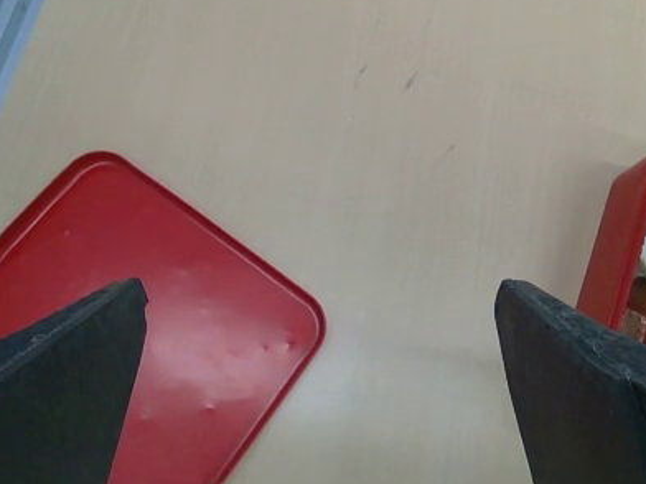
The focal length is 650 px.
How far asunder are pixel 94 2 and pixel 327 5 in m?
0.157

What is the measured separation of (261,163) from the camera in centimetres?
41.0

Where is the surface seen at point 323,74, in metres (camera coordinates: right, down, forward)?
(0.001, -0.112, 0.429)

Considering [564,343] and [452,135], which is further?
[452,135]

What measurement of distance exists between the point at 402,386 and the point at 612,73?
0.876ft

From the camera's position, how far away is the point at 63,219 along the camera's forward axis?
39.1 cm

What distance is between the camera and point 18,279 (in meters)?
0.381

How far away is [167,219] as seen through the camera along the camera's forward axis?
395 millimetres

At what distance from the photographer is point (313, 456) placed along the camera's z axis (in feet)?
1.202

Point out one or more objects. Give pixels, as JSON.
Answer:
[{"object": "lid", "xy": [145, 379]}]

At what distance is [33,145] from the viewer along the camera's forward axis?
1.324 ft

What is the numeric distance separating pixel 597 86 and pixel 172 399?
0.349m

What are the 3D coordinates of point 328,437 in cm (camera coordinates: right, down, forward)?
(0.3, 11.1, 37.0)

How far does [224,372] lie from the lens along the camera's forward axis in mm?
374

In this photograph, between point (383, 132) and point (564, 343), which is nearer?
point (564, 343)

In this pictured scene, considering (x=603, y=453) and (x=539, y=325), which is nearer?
(x=603, y=453)

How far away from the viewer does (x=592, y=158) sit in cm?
42.7

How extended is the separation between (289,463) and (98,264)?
0.160 m
